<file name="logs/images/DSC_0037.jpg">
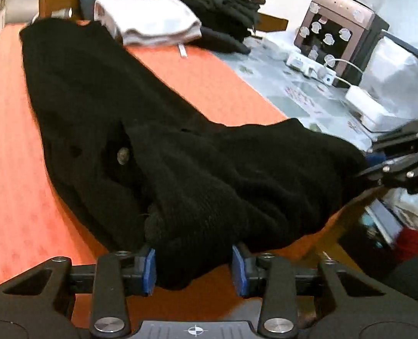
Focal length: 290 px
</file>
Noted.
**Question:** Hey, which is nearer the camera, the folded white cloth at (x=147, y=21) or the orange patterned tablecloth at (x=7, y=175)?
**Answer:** orange patterned tablecloth

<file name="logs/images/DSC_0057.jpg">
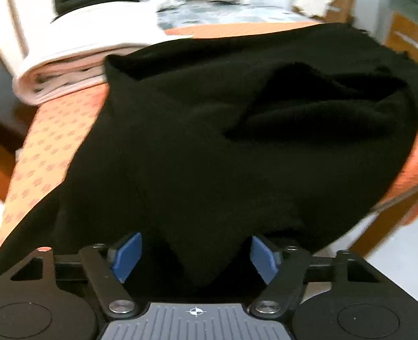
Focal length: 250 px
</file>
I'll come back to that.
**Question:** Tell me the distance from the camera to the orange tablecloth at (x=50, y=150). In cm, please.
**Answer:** 26

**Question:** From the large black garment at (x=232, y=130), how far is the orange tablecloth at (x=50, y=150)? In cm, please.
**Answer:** 22

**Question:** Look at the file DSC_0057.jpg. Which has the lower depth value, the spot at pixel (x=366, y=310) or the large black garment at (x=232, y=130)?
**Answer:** spot at pixel (x=366, y=310)

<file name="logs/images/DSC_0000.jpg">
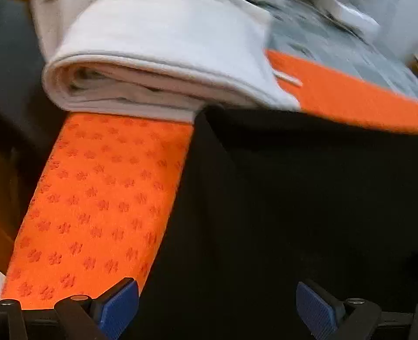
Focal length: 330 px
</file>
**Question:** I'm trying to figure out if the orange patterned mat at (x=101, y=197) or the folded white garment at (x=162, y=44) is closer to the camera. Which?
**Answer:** orange patterned mat

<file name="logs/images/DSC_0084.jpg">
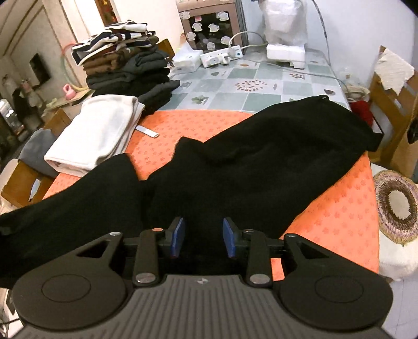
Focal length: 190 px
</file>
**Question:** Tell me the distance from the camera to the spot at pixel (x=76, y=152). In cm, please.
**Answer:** 41

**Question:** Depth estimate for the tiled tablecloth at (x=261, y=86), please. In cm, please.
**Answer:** 55

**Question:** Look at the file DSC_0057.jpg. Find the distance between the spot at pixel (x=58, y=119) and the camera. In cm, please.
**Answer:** 30

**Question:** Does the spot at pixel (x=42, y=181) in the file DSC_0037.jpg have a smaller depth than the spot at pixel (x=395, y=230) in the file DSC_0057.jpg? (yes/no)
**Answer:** Yes

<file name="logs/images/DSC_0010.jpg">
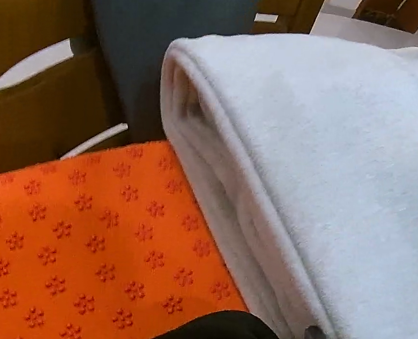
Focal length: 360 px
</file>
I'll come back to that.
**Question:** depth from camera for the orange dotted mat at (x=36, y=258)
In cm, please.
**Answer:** 18

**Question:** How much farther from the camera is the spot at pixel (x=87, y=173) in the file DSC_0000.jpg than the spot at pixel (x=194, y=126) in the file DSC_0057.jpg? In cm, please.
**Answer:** 8

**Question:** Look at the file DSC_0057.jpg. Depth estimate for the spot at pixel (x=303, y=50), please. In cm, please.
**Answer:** 42

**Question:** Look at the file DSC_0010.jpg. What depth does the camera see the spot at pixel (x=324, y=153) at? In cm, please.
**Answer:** 17

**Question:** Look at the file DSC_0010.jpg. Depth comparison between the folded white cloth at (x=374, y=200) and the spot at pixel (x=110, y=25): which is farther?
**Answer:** spot at pixel (x=110, y=25)

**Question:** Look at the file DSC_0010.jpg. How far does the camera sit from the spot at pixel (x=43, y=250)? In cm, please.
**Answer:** 19

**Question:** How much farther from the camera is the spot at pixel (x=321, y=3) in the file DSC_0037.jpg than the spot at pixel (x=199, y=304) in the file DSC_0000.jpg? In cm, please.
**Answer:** 74

